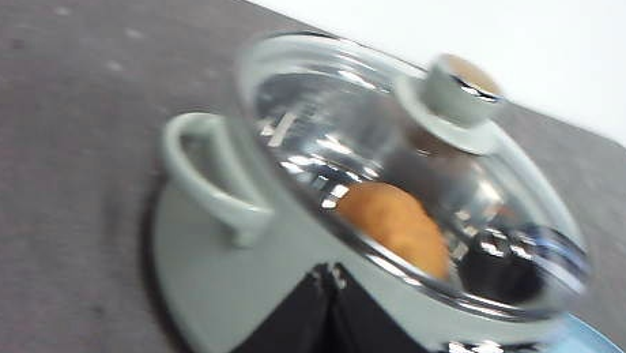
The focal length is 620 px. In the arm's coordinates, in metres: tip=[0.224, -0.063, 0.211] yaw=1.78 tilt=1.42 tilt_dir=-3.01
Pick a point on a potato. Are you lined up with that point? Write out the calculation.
Potato: pixel (395, 228)
Where the gripper would land, going straight down: below the picture
Offset right in the picture ≈ 0.089 m
Offset up in the picture ≈ 0.184 m
Picture right, in the arm's axes = (cos(yaw), sin(yaw)) = (cos(1.78), sin(1.78)) = (-0.208, 0.978)
Picture up, in the arm's axes = (-sin(yaw), cos(yaw)) = (-0.978, -0.208)
Move = offset right × picture right + offset up × picture up = 0.089 × (-0.208, 0.978) + 0.184 × (-0.978, -0.208) = (-0.198, 0.049) m
New position = tip + move = (0.224, -0.063) + (-0.198, 0.049) = (0.026, -0.014) m
Distance to move = √((-0.198)² + 0.049²) = 0.204 m
Lined up (within 0.02 m)? 0.204 ≥ 0.02, so no
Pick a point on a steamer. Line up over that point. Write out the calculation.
Steamer: pixel (236, 281)
Where the gripper would land, going straight down: below the picture
Offset right in the picture ≈ 0.010 m
Offset up in the picture ≈ 0.126 m
Picture right, in the arm's axes = (cos(yaw), sin(yaw)) = (cos(1.78), sin(1.78)) = (-0.208, 0.978)
Picture up, in the arm's axes = (-sin(yaw), cos(yaw)) = (-0.978, -0.208)
Move = offset right × picture right + offset up × picture up = 0.010 × (-0.208, 0.978) + 0.126 × (-0.978, -0.208) = (-0.125, -0.016) m
New position = tip + move = (0.224, -0.063) + (-0.125, -0.016) = (0.099, -0.079) m
Distance to move = √((-0.125)² + (-0.016)²) = 0.126 m
Lined up before moving (within 0.02 m)? 0.126 ≥ 0.02, so no
